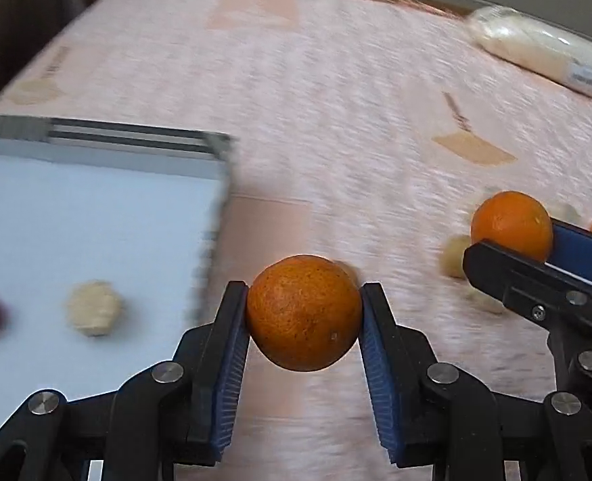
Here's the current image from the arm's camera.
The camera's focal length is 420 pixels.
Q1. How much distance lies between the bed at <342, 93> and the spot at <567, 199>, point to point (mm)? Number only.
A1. 216

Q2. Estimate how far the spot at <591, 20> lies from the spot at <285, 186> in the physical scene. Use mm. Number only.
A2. 827

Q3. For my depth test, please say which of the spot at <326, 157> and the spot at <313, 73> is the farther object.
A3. spot at <313, 73>

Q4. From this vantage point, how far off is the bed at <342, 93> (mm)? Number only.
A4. 340

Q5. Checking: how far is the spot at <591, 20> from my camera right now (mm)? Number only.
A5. 617

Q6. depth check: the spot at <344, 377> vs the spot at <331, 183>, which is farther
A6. spot at <331, 183>

